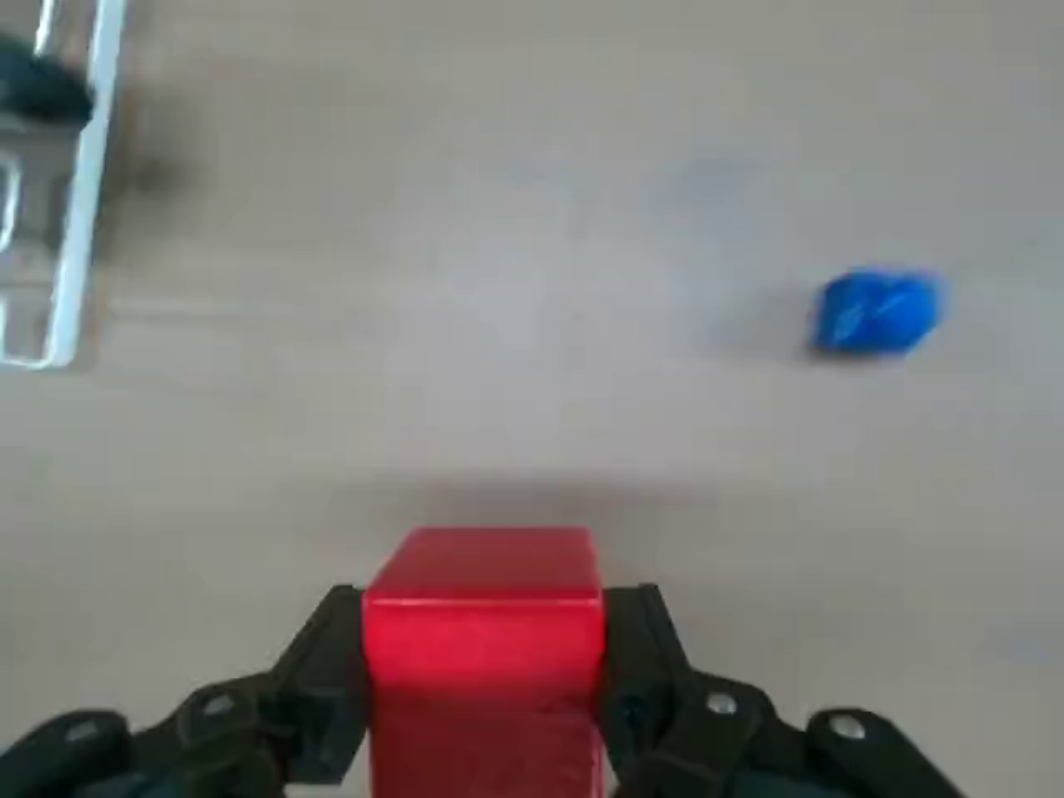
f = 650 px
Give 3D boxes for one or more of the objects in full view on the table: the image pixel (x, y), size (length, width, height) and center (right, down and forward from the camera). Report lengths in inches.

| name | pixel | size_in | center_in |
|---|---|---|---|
| blue object | [858, 313] | [1.4, 1.3, 1.8] | [5.8, -1.4, 11.1] |

